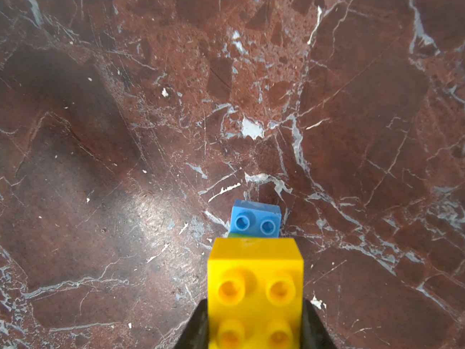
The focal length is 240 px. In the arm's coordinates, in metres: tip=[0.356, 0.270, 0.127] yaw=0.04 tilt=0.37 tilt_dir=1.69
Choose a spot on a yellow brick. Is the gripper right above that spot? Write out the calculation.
Yellow brick: pixel (254, 267)
Going straight down, the gripper lands at: (254, 309)
Gap right in the picture ≈ 0.001 m
Gap up in the picture ≈ 0.022 m
Picture right, in the arm's axes = (cos(yaw), sin(yaw)) = (cos(0.04), sin(0.04)) = (0.999, 0.040)
Picture up, in the arm's axes = (-sin(yaw), cos(yaw)) = (-0.040, 0.999)
Move = gap right × picture right + gap up × picture up = 0.001 × (0.999, 0.040) + 0.022 × (-0.040, 0.999) = (0.000, 0.022) m
Target = tip + move = (0.356, 0.270) + (0.000, 0.022) = (0.356, 0.292) m
Length of the move = √(0.000² + 0.022²) = 0.022 m
Lined up (within 0.02 m)? 0.022 ≥ 0.02, so no
